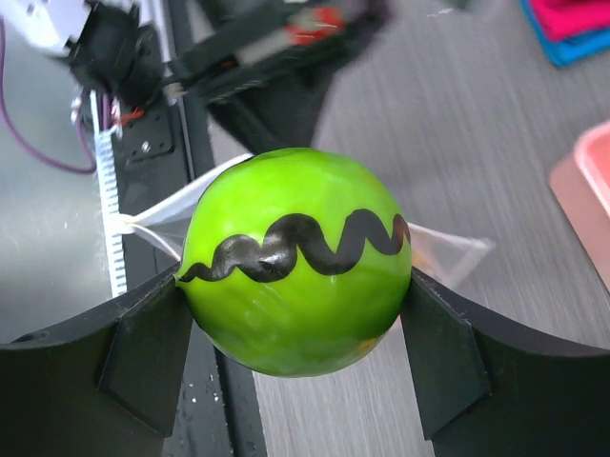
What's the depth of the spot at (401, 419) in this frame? approximately 41.1 centimeters
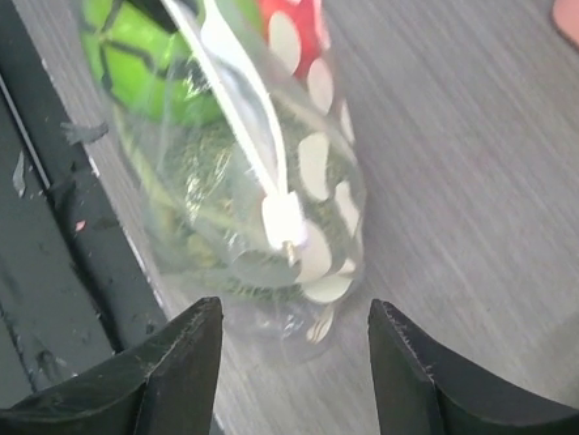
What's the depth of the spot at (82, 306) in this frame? approximately 36.5 centimeters
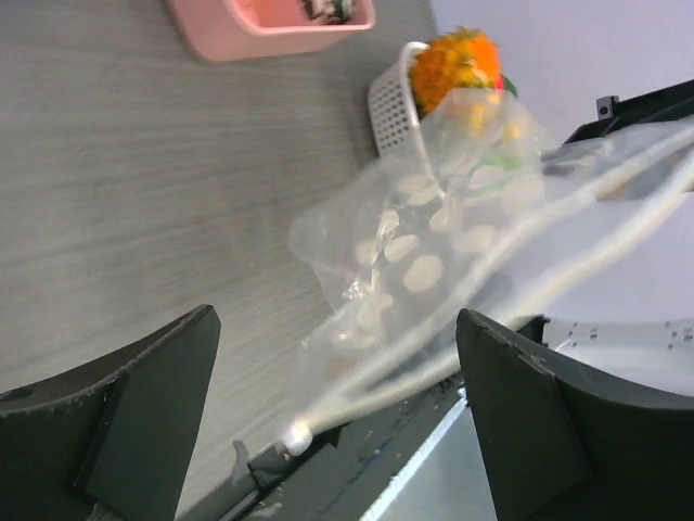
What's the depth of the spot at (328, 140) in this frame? approximately 55.7 centimeters
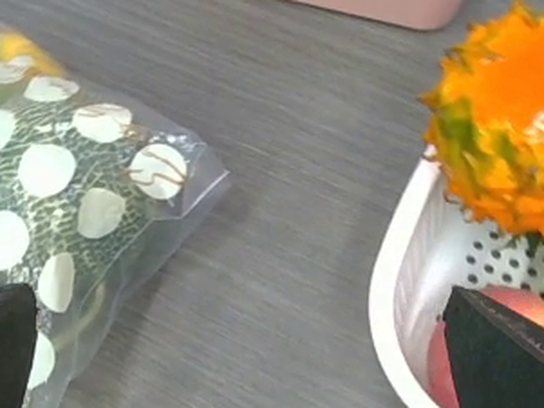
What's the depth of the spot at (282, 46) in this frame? approximately 50.6 centimeters
